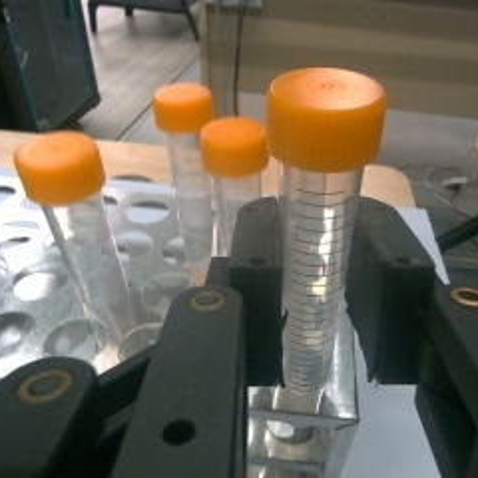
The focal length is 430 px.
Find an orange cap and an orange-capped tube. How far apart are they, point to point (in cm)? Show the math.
Orange cap: pixel (54, 158), depth ~ 11.1 cm
Orange-capped tube: pixel (234, 144), depth ~ 12.9 cm
Gap across the image ~ 4.5 cm
Depth gap = 12.9 - 11.1 = 1.8 cm
Total distance = sqrt(gap across the image**2 + depth gap**2) = sqrt(4.5**2 + 1.8**2) = 4.8 cm
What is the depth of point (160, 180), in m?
0.385
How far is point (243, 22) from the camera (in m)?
1.330
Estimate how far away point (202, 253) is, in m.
0.170
